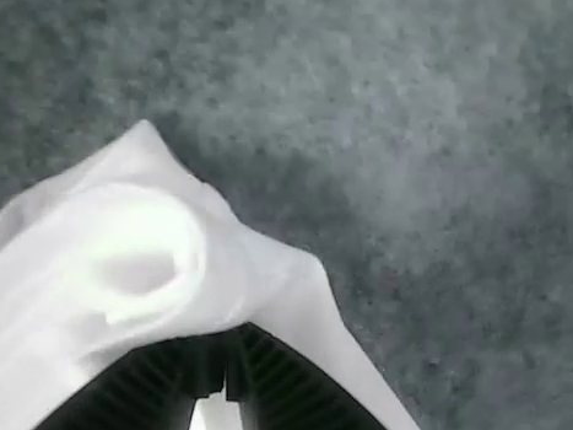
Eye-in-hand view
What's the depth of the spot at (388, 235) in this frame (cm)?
Looks like 13.7 centimetres.
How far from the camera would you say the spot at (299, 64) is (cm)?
Roughly 12.3 centimetres from the viewpoint.
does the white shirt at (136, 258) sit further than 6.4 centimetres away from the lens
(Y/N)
Y.
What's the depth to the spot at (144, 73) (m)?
It's roughly 0.120 metres from the lens.
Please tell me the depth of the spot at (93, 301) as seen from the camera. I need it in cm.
11.7 centimetres or so.
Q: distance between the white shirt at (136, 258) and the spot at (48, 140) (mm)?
I get 35 millimetres.
